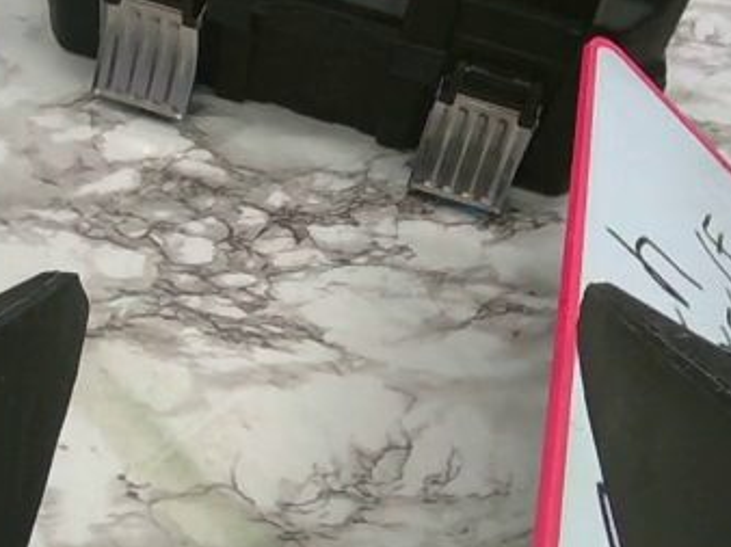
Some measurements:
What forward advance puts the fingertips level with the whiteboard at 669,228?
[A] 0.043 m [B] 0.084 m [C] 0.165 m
C
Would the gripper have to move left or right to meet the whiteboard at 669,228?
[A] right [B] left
A
